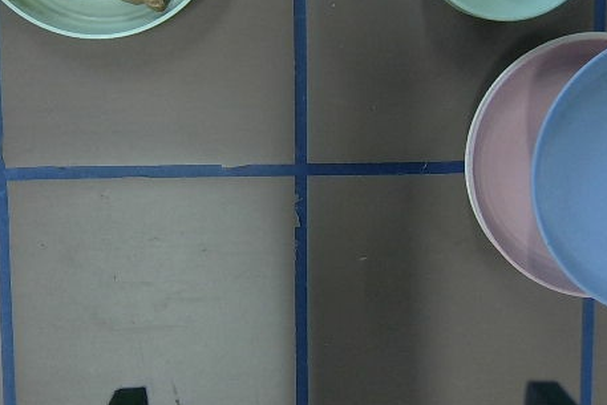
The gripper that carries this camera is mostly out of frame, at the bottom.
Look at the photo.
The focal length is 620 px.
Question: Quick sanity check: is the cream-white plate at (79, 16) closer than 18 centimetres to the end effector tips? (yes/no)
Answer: no

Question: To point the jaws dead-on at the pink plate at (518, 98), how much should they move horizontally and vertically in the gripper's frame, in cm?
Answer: 17.1 centimetres to the right, then 8.2 centimetres up

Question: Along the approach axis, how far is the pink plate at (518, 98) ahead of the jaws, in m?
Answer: around 0.344 metres

